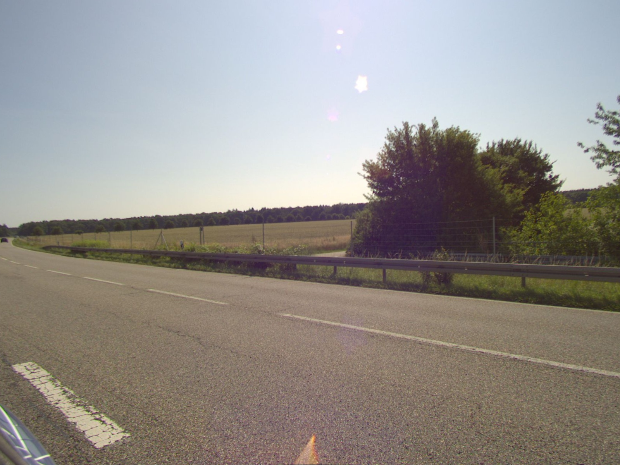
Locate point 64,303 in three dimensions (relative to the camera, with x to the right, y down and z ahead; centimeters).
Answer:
(-587, 167, 940)

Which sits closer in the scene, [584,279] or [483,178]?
[584,279]

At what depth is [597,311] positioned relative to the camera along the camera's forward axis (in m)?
7.29

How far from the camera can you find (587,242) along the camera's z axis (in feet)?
44.1

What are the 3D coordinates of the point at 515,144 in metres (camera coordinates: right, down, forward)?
(21.32, -8.83, 39.58)

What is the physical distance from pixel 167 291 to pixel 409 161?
14518 mm

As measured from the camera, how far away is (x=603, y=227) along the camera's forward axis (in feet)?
43.6

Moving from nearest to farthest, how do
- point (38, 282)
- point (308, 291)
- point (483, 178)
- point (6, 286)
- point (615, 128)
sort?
point (308, 291) < point (6, 286) < point (38, 282) < point (615, 128) < point (483, 178)

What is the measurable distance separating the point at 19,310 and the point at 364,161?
17335 millimetres

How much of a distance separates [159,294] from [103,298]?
137 cm

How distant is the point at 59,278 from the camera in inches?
628

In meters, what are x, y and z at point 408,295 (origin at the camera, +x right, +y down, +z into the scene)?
(2.50, 1.55, 9.74)

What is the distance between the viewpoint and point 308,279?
13.0m

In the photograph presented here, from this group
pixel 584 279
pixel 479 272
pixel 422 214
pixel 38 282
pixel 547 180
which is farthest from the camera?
pixel 547 180

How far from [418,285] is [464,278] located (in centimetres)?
151

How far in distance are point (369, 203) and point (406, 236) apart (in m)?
4.49

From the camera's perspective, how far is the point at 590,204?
14.1 m

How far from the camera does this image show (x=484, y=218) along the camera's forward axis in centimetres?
2039

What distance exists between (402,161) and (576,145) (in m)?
7.57

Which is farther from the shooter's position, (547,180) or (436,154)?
(547,180)

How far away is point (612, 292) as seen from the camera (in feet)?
26.1

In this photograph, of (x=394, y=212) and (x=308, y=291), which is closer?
(x=308, y=291)

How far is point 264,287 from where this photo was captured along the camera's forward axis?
11783mm
